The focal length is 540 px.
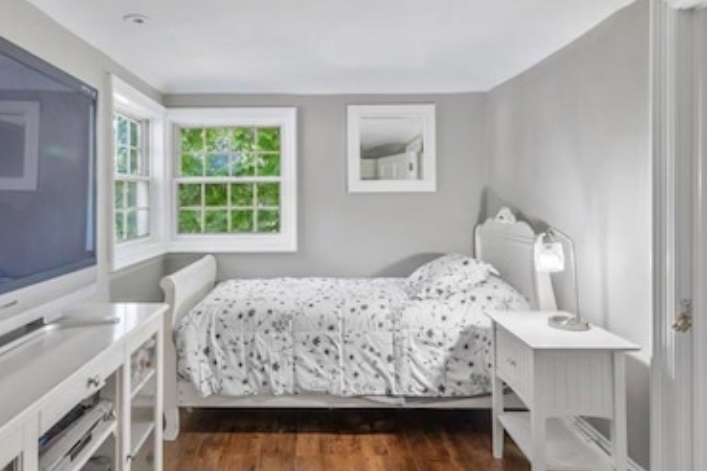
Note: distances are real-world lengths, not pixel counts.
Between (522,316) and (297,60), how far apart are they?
199 cm

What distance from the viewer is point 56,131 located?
1.75 metres

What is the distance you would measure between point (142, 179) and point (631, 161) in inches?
123

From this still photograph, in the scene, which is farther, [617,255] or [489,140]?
[489,140]

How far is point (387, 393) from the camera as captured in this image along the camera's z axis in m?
3.15

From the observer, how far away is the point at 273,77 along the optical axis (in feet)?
12.6

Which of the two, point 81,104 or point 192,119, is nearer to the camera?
point 81,104

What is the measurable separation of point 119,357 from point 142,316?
13.2 inches

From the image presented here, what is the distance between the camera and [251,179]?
4521 mm

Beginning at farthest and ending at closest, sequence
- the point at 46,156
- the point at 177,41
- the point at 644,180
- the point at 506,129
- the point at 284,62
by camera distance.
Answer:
1. the point at 506,129
2. the point at 284,62
3. the point at 177,41
4. the point at 644,180
5. the point at 46,156

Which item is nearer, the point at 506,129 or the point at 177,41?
the point at 177,41

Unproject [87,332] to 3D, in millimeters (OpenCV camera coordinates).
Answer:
(-924, 333, 1809)

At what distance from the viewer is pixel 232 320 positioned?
312 cm

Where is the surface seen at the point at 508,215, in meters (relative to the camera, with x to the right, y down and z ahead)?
(1.06, -0.15, 3.93)

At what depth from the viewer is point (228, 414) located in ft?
11.3

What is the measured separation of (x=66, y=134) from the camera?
183cm

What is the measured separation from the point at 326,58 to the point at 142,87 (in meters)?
1.41

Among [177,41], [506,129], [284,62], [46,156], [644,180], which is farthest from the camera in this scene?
[506,129]

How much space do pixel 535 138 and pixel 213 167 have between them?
2.53 m

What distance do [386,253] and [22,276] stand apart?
3318mm

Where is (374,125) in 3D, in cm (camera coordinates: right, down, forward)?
(16, -94, 457)

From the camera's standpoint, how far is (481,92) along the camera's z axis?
456 cm

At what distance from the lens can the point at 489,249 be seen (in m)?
4.19
